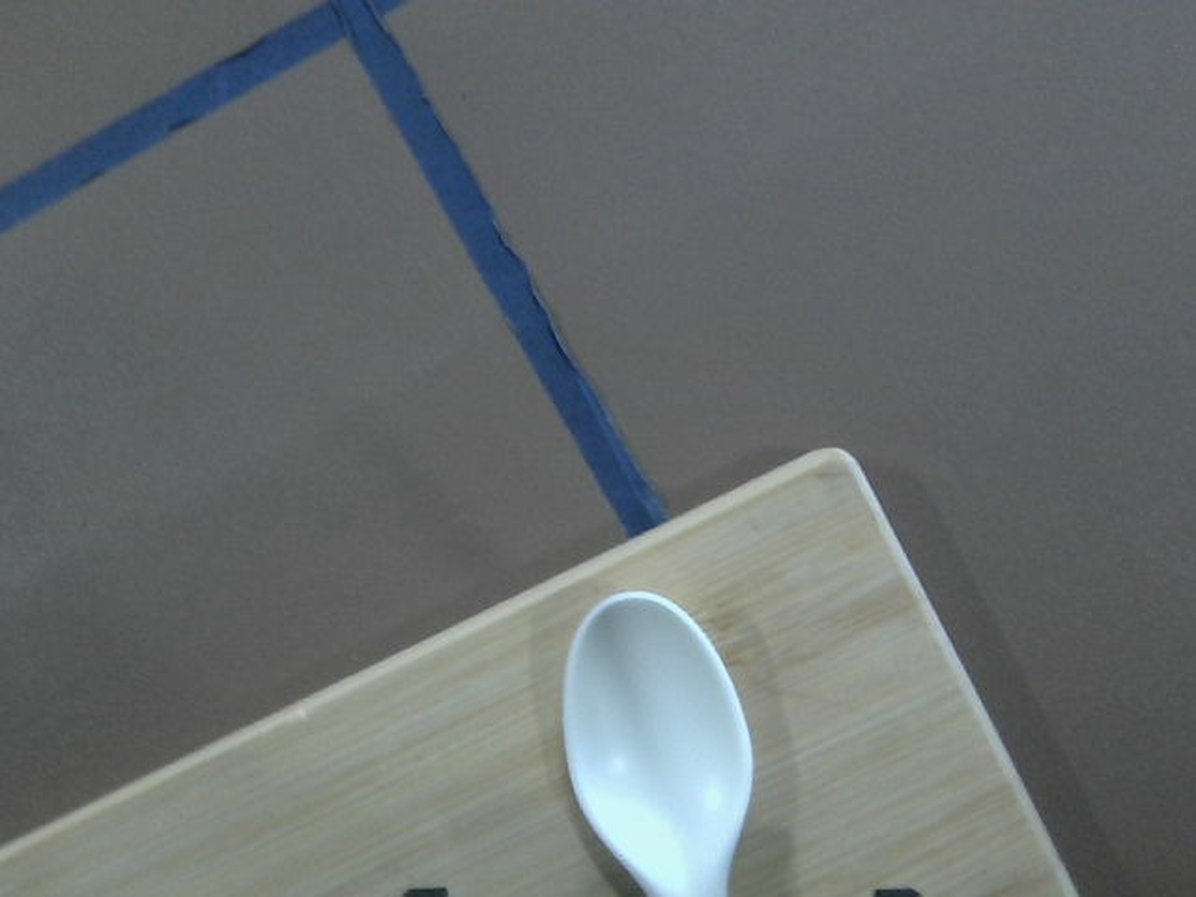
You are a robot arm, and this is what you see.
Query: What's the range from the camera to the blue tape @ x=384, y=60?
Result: The camera sees the blue tape @ x=384, y=60 at a depth of 7.8in.
